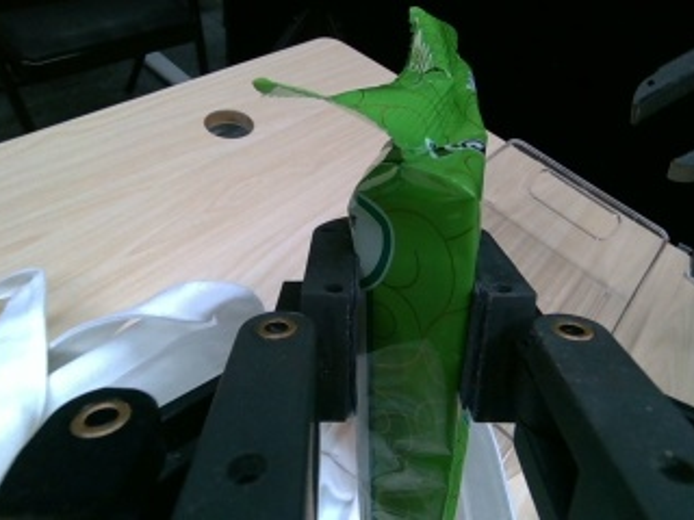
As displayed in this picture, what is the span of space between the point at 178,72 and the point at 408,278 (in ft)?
5.519

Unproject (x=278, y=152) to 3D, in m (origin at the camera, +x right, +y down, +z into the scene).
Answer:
(-0.067, -0.107, 0.469)

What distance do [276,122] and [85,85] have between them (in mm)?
1264

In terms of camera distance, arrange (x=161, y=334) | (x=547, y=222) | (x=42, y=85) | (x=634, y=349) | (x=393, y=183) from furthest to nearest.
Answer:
(x=42, y=85) > (x=547, y=222) > (x=634, y=349) > (x=161, y=334) > (x=393, y=183)

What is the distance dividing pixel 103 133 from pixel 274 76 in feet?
0.683

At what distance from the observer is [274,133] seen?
48.6 cm

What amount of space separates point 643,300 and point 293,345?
0.464 m

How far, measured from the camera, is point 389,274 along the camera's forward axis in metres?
0.087

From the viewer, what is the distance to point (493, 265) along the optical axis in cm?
9.1

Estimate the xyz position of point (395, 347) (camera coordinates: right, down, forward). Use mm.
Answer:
(10, 17, 92)

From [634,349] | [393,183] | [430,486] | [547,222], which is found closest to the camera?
[393,183]

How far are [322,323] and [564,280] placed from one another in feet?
1.326

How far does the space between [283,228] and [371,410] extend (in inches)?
12.54

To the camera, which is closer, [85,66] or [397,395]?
[397,395]

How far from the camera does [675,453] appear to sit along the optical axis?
0.050m

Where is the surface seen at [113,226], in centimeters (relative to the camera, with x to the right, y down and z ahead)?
(-18.2, -2.6, 37.2)

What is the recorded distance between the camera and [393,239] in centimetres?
8.4

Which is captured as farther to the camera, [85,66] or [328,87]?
[85,66]

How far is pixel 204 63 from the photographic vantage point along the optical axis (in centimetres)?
116.0

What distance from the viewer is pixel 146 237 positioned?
37.2 centimetres

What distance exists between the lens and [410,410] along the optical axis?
0.097 metres

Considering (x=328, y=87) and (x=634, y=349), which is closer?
(x=634, y=349)

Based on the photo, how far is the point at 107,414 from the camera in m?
0.063
